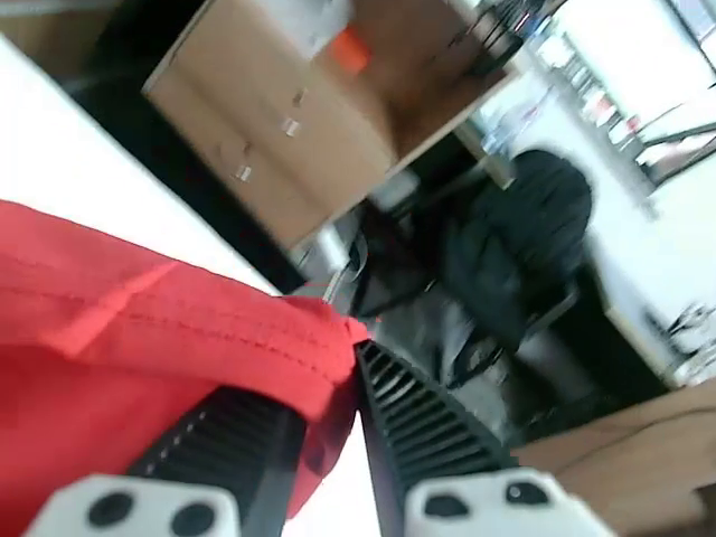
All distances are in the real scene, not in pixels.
distance between the spot at (690, 212) and the spot at (281, 28)	1.92 m.
the spot at (281, 28) observed depth	1.30 m.
depth at the spot at (690, 212)	2.23 m.
farther object (the spot at (599, 44) | the spot at (139, 99))	The spot at (599, 44).
depth of the spot at (666, 65)	2.02 m.
the spot at (586, 128) or the spot at (201, 471) nearer camera	The spot at (201, 471).
3D distance between the spot at (586, 128) and the spot at (139, 99)	1.80 m.
the spot at (201, 471) / the spot at (666, 65) distance	2.44 m.
